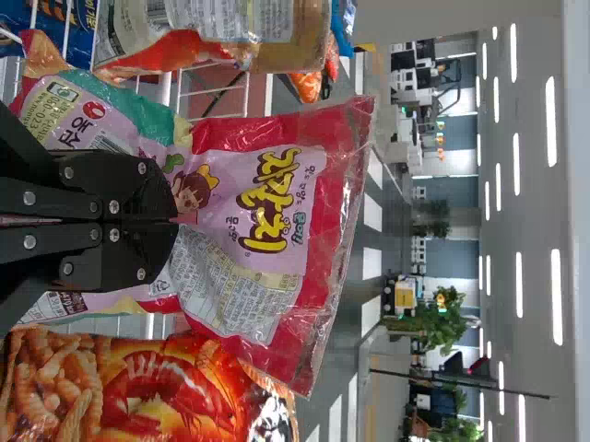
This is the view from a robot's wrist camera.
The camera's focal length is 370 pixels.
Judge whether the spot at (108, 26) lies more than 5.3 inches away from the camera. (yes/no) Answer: Yes.
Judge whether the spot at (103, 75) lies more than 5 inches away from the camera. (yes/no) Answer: Yes.
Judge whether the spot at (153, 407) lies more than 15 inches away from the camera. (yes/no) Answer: No.
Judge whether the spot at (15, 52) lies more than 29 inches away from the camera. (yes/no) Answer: No.
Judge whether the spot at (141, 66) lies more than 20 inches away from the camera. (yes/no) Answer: No.
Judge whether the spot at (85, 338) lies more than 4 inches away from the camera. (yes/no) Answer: Yes.
